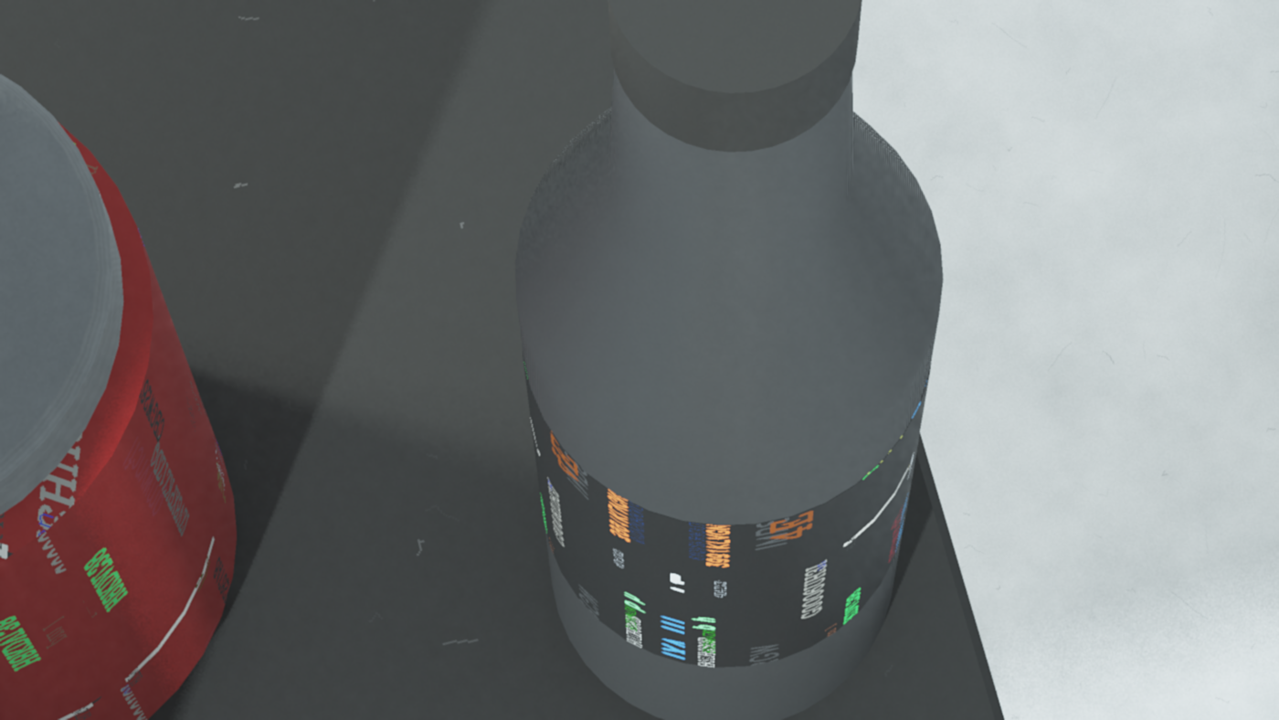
[INFO] depth to the bottle seen at [727, 359] (centimeters): 49.1
[INFO] the surface at [183, 323] distance from viewpoint (centimeters): 66.7
[INFO] the surface at [111, 44]-the surface at [1136, 351] closer to camera: surface at [111, 44]
[INFO] the bottle seen at [727, 359]–the surface at [93, 484] distance (centimeters): 10.4
[INFO] Distance (the surface at [111, 44], the surface at [972, 312]) (centimeters): 88.5
[INFO] the surface at [183, 323] / the surface at [450, 465] distance (centimeters): 5.6
[INFO] the surface at [883, 465] or the surface at [450, 465] in front: surface at [883, 465]
[INFO] estimated depth of the surface at [93, 484] (centimeters): 53.9
